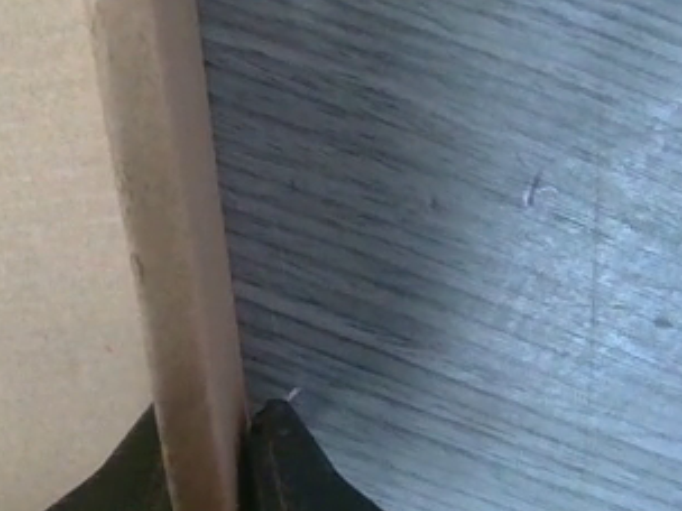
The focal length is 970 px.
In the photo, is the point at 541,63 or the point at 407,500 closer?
the point at 541,63

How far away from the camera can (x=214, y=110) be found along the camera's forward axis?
0.14m

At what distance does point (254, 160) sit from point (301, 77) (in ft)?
0.04

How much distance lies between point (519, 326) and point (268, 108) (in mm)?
49

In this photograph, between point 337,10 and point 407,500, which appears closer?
point 337,10

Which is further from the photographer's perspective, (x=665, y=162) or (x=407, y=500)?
(x=407, y=500)

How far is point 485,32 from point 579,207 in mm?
28

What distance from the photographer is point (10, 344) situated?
145 mm

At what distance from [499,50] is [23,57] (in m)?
0.07

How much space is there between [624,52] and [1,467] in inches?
4.40

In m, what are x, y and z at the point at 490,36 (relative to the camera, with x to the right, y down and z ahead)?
(0.019, -0.029, 0.133)

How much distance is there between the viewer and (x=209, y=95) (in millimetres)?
137

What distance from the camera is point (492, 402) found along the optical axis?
5.94 inches

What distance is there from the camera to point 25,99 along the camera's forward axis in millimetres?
133

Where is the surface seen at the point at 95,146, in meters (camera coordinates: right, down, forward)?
(-0.035, -0.015, 0.136)

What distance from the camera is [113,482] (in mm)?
102

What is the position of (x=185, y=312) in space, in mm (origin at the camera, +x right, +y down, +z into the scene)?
(-16, 6, 95)

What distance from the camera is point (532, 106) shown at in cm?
13.5

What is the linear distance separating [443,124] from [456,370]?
3.8 cm

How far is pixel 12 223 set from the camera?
139 millimetres

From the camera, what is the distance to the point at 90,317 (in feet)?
0.47
